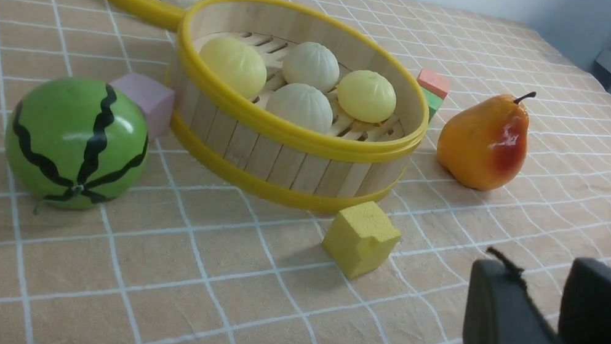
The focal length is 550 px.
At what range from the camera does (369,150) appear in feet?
1.308

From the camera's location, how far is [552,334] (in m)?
0.088

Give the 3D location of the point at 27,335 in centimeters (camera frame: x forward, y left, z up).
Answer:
(27.1, 13.2, -7.7)

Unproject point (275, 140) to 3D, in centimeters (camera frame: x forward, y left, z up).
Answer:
(38.5, 2.0, 2.2)

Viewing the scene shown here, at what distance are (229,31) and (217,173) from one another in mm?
177

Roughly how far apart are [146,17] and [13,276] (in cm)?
32.1

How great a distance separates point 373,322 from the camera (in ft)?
1.174

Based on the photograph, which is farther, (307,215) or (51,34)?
(51,34)

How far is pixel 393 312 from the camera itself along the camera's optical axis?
37.1 cm

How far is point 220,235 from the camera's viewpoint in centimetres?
36.7

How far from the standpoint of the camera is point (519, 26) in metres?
1.111

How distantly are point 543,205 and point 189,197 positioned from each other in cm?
37.2

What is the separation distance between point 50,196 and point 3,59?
0.167 meters

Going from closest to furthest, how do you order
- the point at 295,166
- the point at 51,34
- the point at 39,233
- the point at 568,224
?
the point at 39,233 → the point at 295,166 → the point at 51,34 → the point at 568,224

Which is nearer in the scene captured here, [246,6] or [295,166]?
[295,166]

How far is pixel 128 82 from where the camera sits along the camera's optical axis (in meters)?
0.402

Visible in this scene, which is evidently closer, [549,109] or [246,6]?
[246,6]

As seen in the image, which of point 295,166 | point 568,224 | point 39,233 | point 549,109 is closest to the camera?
point 39,233

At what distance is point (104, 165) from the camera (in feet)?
1.005

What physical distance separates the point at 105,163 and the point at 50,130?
0.032 m

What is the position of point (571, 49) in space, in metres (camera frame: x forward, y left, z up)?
(1.275, -0.619, 0.285)

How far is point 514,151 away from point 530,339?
44.8 centimetres

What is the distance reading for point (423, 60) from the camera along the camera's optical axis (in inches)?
29.88
